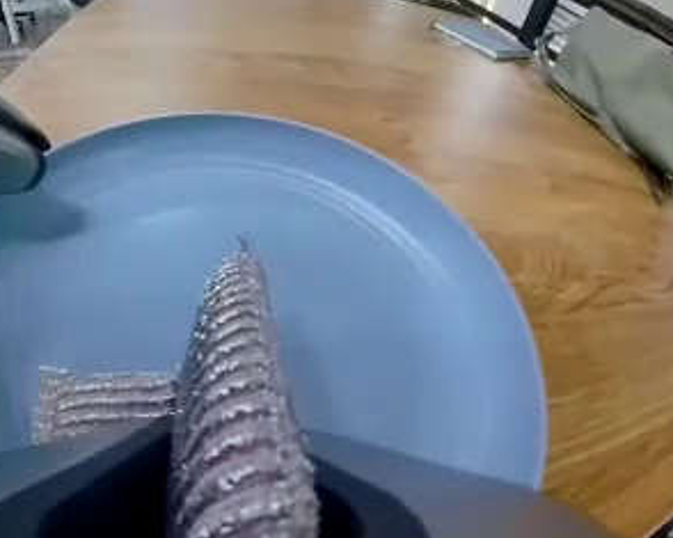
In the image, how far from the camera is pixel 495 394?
149mm

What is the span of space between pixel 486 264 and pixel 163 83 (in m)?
0.29

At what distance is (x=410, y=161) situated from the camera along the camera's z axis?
272 millimetres

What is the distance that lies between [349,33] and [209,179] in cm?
41.5

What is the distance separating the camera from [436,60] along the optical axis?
474mm

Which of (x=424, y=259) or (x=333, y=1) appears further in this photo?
(x=333, y=1)

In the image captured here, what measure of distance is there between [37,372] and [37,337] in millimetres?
16

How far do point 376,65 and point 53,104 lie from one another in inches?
14.06

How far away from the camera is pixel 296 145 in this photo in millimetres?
200

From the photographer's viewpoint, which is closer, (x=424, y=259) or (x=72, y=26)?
(x=424, y=259)

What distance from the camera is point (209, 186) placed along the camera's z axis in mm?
181

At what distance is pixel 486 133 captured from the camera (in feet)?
1.16

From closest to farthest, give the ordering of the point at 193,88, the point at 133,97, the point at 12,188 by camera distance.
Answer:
the point at 12,188
the point at 133,97
the point at 193,88

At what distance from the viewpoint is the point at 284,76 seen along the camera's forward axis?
0.31 meters

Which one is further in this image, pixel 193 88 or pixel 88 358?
pixel 193 88

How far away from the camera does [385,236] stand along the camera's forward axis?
0.647 ft

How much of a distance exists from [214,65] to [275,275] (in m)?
0.26

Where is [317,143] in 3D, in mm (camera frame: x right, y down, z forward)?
(-9, -74, 201)

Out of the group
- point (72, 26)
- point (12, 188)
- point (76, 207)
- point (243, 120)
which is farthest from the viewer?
point (72, 26)

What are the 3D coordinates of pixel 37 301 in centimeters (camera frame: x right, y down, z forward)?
(-12.8, 1.7, 11.2)

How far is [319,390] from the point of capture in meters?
0.14

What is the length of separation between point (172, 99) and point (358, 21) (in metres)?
0.43

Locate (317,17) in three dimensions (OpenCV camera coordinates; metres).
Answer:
(-0.005, -0.398, 0.487)
